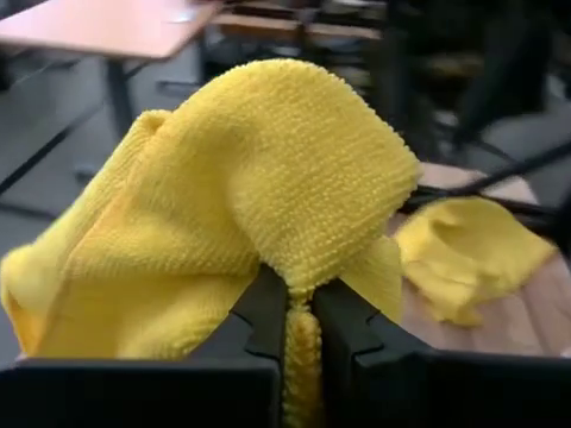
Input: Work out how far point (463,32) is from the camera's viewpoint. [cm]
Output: 24.4 cm
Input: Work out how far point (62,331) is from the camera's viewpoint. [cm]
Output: 12.3 cm
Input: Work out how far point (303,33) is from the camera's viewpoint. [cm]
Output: 156.7 cm
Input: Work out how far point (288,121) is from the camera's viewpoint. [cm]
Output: 10.0 cm
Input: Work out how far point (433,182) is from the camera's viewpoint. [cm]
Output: 80.7 cm
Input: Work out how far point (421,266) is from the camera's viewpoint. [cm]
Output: 57.2 cm
